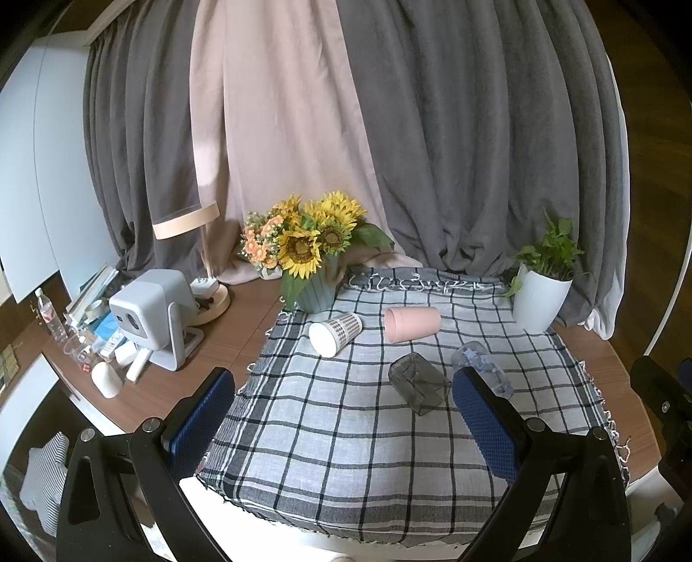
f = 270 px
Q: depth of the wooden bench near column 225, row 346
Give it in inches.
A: about 22.0 inches
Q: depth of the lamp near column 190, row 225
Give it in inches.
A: about 19.9 inches
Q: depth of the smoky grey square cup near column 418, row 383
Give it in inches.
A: about 17.4 inches
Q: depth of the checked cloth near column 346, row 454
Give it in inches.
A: about 13.3 inches
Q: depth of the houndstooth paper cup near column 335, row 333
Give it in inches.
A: about 19.4 inches
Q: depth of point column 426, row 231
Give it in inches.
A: about 25.2 inches
